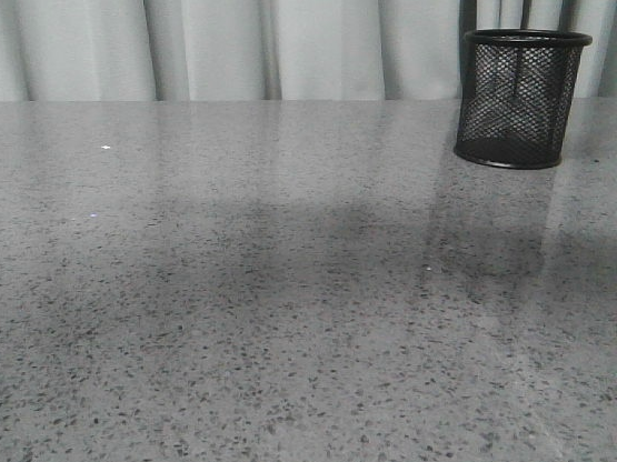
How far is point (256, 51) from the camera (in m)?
0.666
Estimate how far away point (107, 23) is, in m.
0.634
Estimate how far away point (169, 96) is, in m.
0.717
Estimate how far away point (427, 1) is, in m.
0.667
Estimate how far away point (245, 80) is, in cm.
66.7
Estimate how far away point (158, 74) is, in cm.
70.7
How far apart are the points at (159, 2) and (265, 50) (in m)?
0.143
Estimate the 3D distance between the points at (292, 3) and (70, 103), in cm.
30.9
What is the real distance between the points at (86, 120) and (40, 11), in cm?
14.1
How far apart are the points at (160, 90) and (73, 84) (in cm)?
11.1
